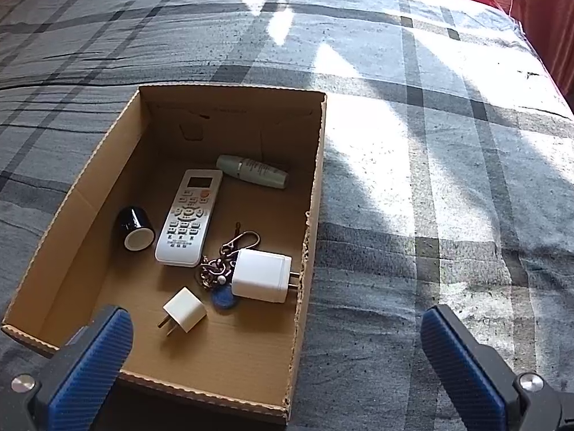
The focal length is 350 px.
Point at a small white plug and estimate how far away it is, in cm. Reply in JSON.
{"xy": [184, 311], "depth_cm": 29.1}
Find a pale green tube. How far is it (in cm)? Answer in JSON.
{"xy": [253, 171], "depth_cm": 39.9}
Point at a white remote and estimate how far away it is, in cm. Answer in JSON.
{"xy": [189, 217], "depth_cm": 36.0}
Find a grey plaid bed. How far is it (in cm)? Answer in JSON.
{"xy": [429, 153], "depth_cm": 43.8}
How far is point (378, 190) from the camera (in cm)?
40.4
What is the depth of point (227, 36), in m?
0.648
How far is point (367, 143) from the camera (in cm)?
45.2
